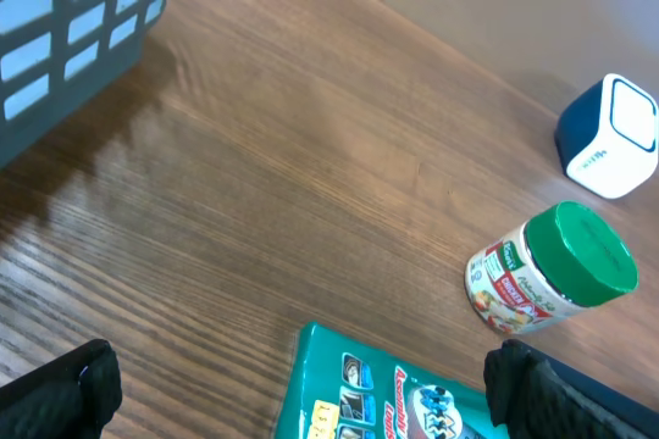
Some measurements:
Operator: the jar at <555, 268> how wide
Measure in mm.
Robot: around 64 mm
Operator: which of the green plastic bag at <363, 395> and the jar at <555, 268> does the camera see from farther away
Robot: the jar
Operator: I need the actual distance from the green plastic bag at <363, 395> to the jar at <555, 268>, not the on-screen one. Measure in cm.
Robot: around 14 cm
